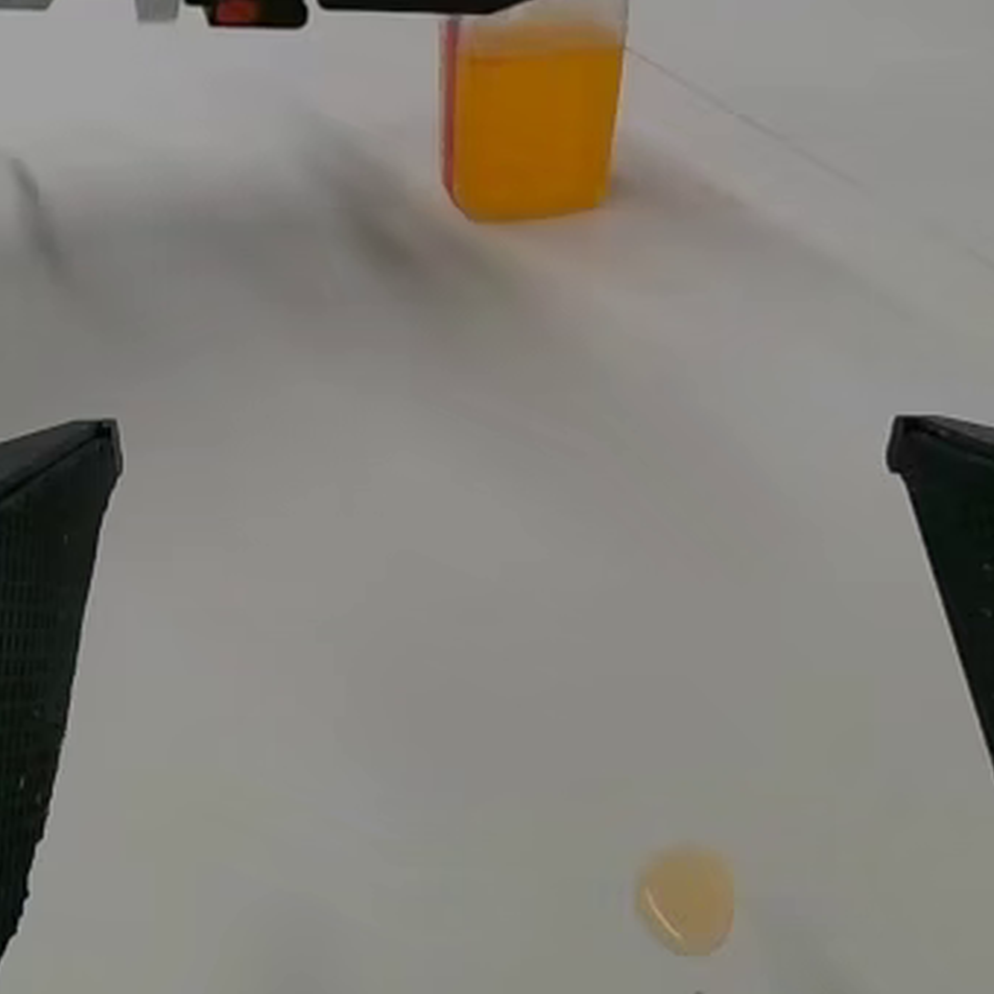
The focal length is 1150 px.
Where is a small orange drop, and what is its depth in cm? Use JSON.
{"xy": [685, 901], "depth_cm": 19.6}
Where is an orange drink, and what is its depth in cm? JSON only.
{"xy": [539, 130], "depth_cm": 37.8}
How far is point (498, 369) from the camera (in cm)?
32.2
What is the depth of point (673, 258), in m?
0.370
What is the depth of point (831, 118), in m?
0.458
